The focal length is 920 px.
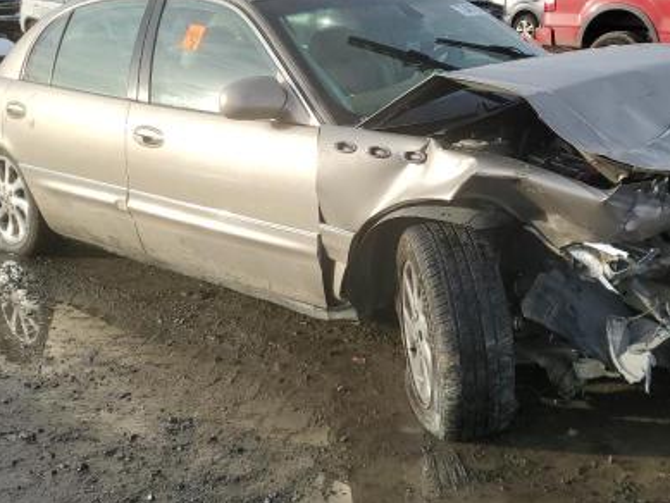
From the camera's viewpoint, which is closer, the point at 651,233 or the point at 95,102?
the point at 651,233

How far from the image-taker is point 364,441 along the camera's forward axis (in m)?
3.45

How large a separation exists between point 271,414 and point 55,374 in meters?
1.10

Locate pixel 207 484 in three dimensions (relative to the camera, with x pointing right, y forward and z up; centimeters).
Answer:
(-44, 327, -80)

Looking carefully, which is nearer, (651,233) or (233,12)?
(651,233)

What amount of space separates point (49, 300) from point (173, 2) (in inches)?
70.0

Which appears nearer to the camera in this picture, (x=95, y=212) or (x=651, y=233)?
(x=651, y=233)

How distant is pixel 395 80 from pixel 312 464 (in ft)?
5.38

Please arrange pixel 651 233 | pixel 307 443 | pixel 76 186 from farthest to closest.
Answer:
pixel 76 186, pixel 307 443, pixel 651 233

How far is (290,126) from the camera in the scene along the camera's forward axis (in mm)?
3732

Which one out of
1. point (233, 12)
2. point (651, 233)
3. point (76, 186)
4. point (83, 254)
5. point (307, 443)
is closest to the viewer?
point (651, 233)

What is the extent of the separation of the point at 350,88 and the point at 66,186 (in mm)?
1893

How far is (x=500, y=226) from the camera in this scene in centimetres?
320

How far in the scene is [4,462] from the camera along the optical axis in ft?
11.5

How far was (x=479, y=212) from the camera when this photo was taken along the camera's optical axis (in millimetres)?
3177

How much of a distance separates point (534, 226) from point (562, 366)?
1.85ft

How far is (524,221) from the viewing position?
308 cm

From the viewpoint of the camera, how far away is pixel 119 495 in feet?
10.6

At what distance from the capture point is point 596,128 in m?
3.02

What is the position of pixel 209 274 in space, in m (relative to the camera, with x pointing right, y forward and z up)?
(-0.58, 4.38, -0.11)

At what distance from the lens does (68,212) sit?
5.07 m

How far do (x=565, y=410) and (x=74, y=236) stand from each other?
298 centimetres

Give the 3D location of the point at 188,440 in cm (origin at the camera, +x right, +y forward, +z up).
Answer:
(-55, 357, -71)
